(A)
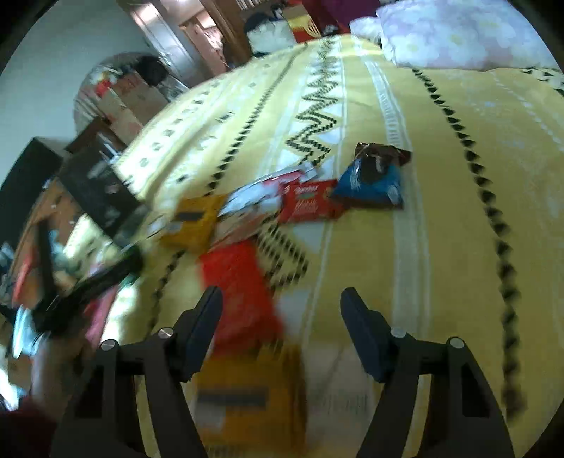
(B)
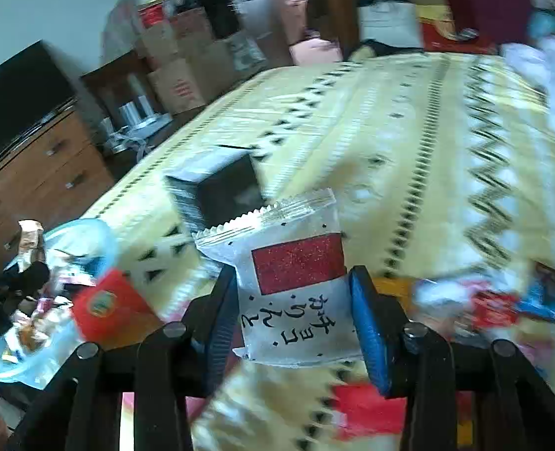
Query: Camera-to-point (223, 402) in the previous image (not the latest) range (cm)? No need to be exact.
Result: 11cm, roughly.
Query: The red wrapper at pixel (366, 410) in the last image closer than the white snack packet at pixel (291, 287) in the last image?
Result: No
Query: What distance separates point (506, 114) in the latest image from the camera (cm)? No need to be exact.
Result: Roughly 53cm.
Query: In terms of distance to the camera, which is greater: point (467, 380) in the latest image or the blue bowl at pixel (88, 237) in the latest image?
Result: Farther: the blue bowl at pixel (88, 237) in the latest image
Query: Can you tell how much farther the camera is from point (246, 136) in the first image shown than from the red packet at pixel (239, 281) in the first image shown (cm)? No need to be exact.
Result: Point (246, 136) in the first image shown is 16cm farther back.
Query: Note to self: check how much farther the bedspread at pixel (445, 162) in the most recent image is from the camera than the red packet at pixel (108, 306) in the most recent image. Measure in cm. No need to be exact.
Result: It's 24cm farther away.
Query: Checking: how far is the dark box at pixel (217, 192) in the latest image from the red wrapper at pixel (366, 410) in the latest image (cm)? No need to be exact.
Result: Around 29cm.
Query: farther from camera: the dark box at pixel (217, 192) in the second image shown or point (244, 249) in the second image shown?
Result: The dark box at pixel (217, 192) in the second image shown is farther.
